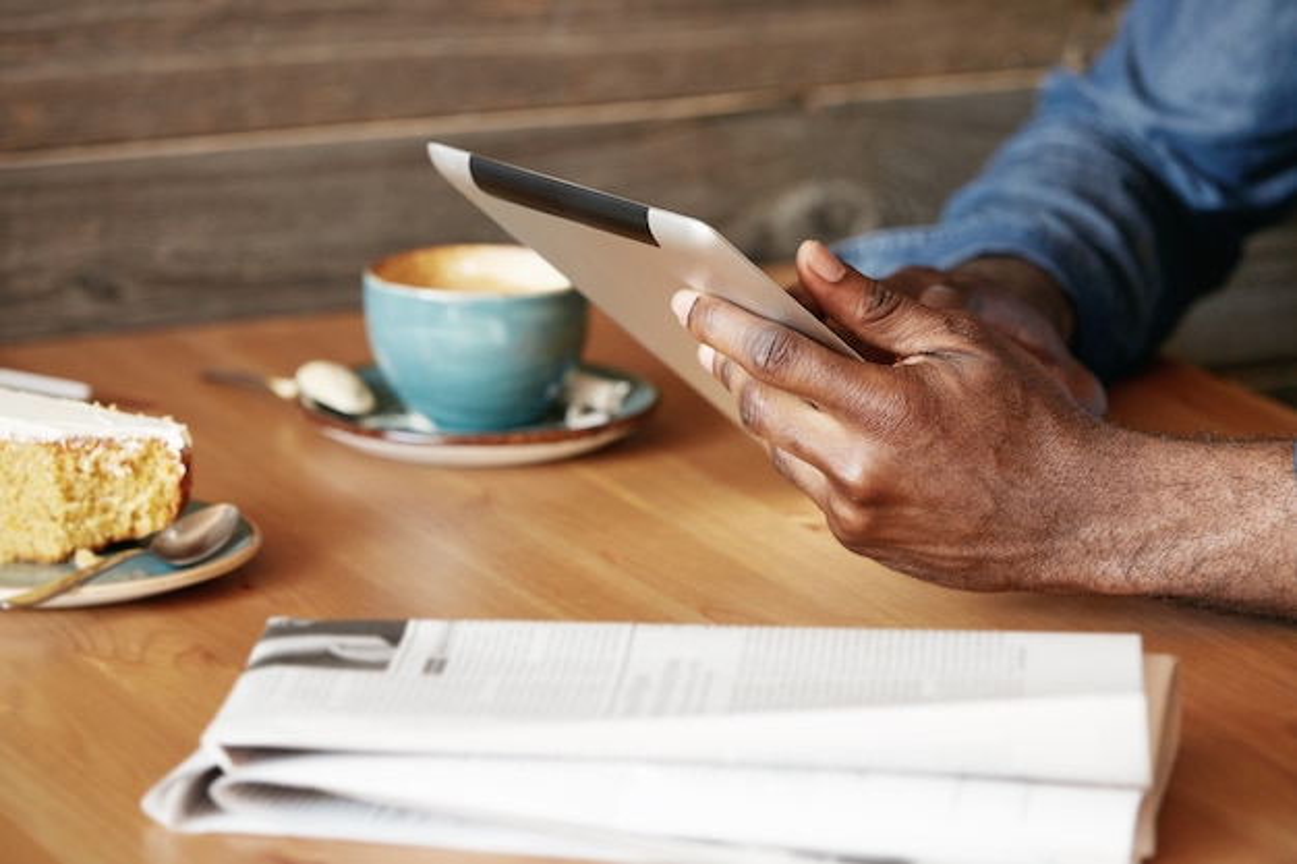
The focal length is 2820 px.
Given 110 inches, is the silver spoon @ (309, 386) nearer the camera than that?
Yes.
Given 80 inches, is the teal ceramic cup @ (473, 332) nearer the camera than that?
Yes.
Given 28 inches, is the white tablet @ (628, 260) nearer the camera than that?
No.
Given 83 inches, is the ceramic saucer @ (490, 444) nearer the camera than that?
Yes.
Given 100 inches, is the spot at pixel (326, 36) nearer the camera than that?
Yes.
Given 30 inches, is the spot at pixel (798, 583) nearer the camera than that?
No.
